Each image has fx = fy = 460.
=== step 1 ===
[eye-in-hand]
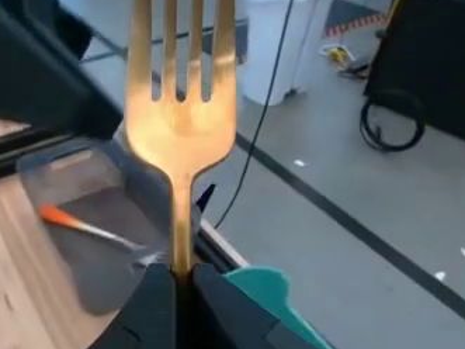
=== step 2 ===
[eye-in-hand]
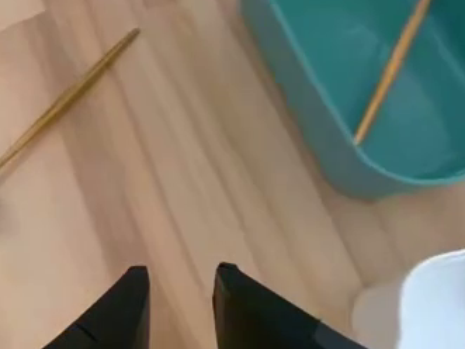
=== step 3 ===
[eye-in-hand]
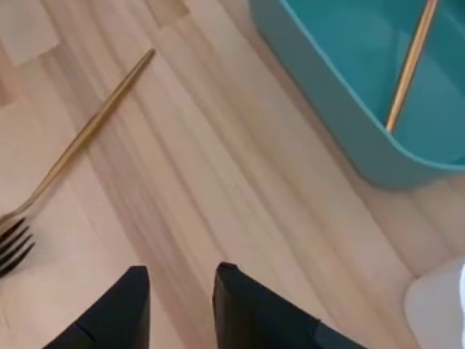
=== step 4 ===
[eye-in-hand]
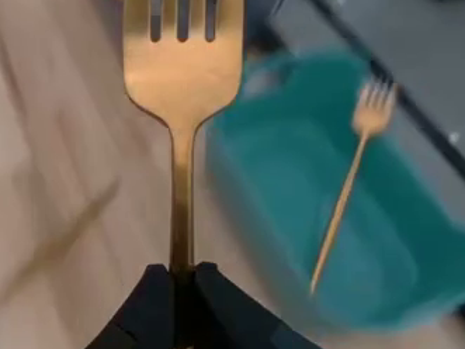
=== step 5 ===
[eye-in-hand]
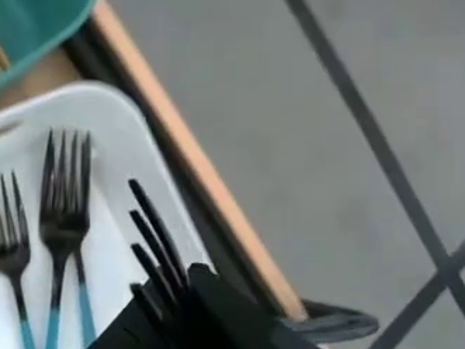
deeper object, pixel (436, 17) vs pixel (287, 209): Pixel (436, 17)
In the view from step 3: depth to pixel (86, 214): 0.3 metres
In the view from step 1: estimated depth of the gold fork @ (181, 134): 0.1 metres
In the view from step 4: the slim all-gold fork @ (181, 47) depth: 0.1 metres
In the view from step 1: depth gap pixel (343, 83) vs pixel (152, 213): 2.2 metres
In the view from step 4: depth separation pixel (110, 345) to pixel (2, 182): 0.3 metres
